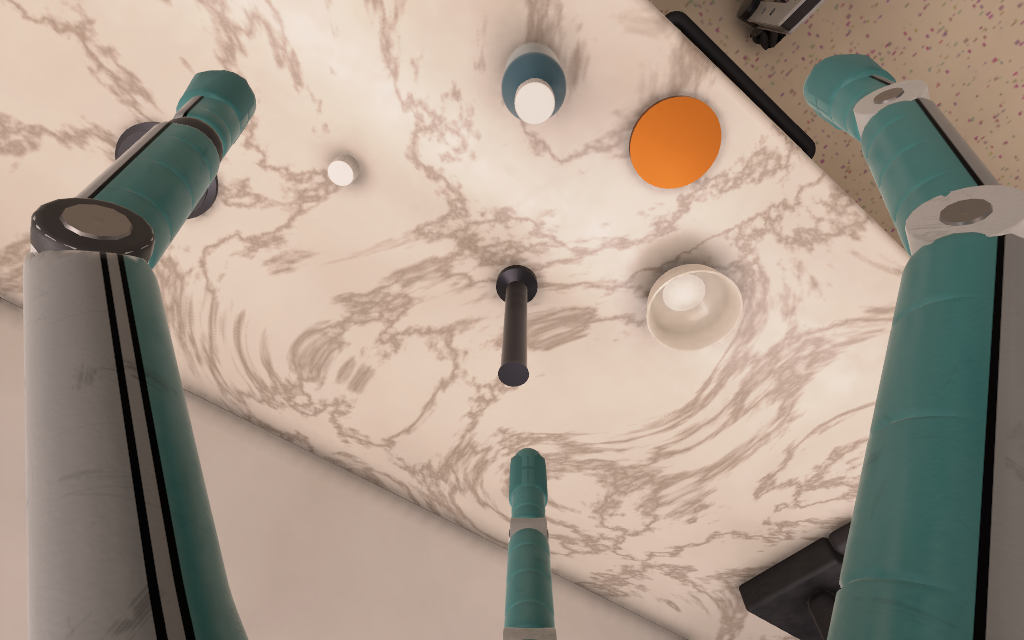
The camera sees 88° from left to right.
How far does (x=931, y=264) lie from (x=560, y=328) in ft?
2.077

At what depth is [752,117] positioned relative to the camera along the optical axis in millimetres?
562

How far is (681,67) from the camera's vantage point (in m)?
0.539

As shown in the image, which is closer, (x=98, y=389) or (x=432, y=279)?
(x=98, y=389)

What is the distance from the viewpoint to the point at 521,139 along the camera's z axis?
58.0 cm

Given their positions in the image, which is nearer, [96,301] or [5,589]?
[96,301]

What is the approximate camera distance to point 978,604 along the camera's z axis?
0.043 metres

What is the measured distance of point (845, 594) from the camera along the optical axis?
0.050 m

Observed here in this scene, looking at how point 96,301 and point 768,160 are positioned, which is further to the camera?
point 768,160

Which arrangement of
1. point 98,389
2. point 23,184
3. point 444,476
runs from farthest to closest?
point 444,476 > point 23,184 > point 98,389

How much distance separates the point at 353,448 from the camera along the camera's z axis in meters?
0.828

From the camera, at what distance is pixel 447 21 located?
523 millimetres

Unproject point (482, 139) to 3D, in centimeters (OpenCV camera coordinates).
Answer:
(-3.2, -19.6, 58.1)

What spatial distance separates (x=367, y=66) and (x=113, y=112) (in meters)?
0.286

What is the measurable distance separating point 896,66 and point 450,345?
1398mm

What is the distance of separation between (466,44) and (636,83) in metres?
0.177

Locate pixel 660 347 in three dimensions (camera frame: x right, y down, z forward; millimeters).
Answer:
(199, 37, 716)

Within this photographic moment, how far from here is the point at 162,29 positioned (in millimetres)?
533

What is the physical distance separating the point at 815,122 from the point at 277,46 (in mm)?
1390

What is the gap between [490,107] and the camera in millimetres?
563

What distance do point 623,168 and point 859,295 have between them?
348mm

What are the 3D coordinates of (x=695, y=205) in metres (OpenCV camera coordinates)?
(0.211, -0.132, 0.613)

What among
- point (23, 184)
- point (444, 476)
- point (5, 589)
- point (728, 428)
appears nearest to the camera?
point (5, 589)
